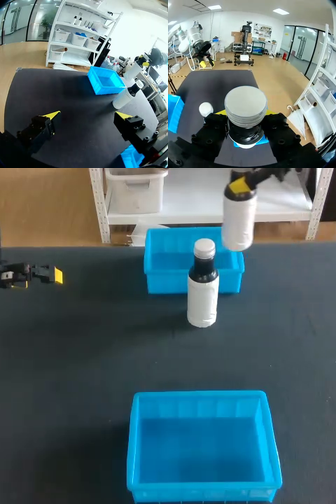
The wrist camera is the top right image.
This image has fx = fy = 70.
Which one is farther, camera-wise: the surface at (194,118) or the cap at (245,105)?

the surface at (194,118)

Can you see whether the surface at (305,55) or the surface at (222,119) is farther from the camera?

the surface at (305,55)

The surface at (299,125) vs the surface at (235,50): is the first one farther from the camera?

no

